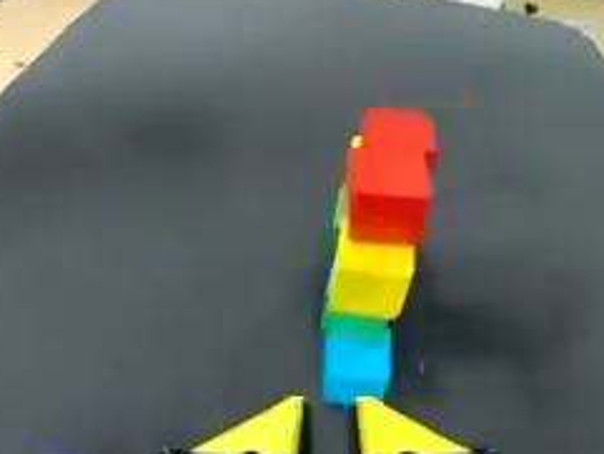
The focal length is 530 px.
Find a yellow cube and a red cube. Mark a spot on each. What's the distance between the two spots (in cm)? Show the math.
Yellow cube: pixel (369, 279), depth ≈ 21.9 cm
Red cube: pixel (387, 179), depth ≈ 20.7 cm
Difference across the image ≈ 4.1 cm
Depth difference = 21.9 - 20.7 = 1.2 cm
Straight-line distance = √(difference across the image² + depth difference²) = √(4.1² + 1.2²) = 4.3 cm
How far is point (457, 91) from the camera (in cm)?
51.1
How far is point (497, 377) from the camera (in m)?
0.279
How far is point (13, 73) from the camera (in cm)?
184.1
